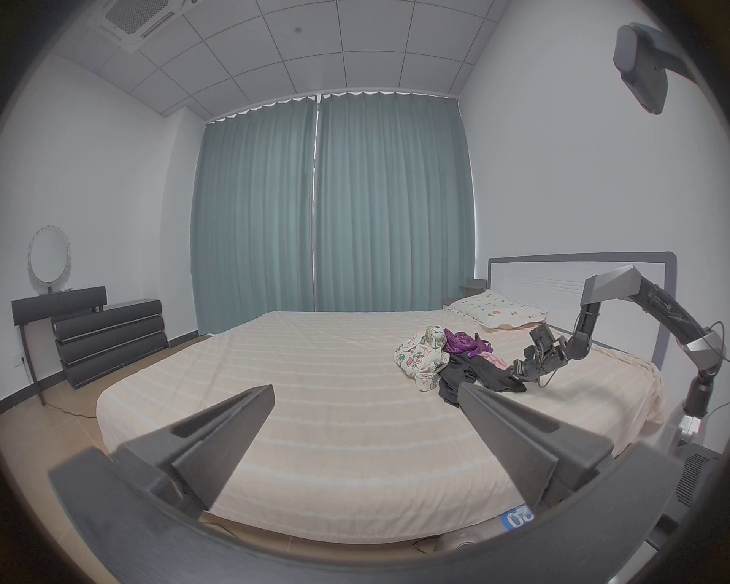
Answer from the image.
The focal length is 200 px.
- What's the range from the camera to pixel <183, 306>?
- 6.1 ft
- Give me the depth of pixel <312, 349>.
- 2.8 ft
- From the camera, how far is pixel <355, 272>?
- 6.5 ft
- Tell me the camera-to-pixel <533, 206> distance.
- 3.4 ft
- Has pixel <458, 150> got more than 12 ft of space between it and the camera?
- no
